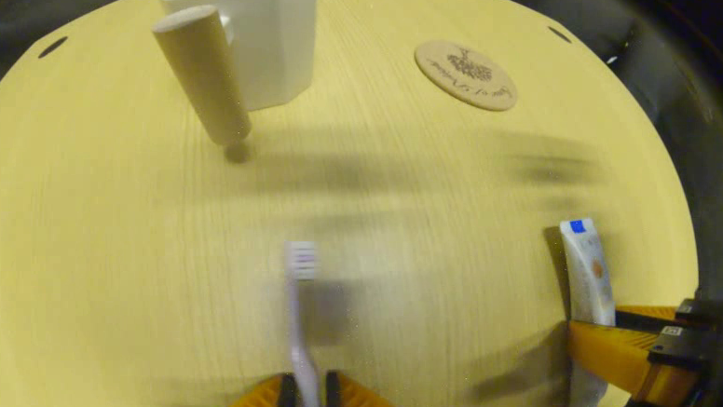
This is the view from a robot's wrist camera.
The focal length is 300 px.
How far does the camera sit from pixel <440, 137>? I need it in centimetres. 18.6 centimetres from the camera.
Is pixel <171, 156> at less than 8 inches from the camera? yes
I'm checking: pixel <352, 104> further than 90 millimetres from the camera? yes
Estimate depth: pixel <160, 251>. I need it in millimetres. Around 127 millimetres.
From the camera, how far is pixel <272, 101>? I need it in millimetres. I'd say 169 millimetres.
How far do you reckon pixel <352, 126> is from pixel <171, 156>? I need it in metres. approx 0.109 metres
